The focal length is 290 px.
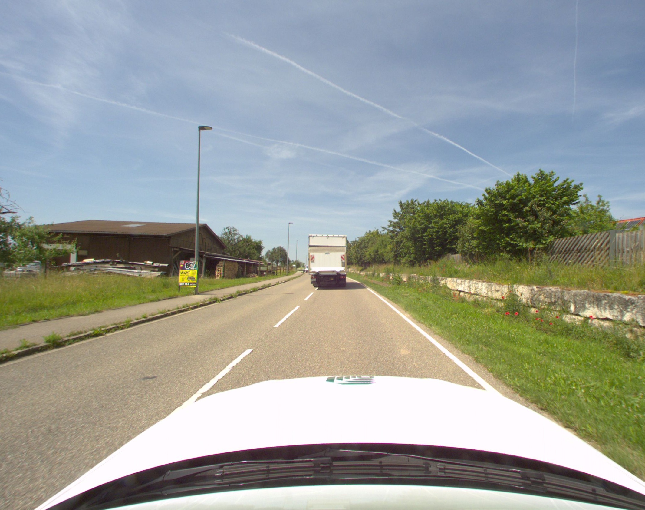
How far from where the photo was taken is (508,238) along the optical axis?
452 inches

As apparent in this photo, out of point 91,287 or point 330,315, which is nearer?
point 330,315

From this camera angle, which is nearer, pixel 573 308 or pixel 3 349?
pixel 3 349

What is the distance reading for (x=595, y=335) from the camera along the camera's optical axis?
5143 mm

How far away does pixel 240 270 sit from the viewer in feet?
120

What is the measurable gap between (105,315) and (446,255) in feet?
61.9

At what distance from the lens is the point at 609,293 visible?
5237 mm

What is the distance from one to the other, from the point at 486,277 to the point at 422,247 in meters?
12.5

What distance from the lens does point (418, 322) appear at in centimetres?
755

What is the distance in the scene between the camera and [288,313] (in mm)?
9554

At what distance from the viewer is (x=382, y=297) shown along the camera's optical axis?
14.1 m

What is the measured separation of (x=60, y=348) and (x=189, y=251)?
28.1 m

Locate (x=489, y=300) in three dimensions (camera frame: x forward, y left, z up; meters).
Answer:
(9.23, -5.55, -1.48)

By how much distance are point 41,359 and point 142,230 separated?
31.7m

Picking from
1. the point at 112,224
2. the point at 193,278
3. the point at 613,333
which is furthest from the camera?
the point at 112,224

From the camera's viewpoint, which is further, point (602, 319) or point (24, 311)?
point (24, 311)

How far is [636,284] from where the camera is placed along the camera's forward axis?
534 cm

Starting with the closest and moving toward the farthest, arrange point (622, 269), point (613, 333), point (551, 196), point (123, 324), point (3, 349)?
point (613, 333)
point (3, 349)
point (622, 269)
point (123, 324)
point (551, 196)

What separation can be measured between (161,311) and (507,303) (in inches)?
410

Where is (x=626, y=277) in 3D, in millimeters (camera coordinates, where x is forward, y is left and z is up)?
(5650, -6413, -465)

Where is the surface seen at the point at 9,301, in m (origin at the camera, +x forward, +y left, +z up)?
(8.59, 8.34, -1.26)

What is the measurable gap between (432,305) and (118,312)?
10294 mm

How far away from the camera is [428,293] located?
46.0 ft
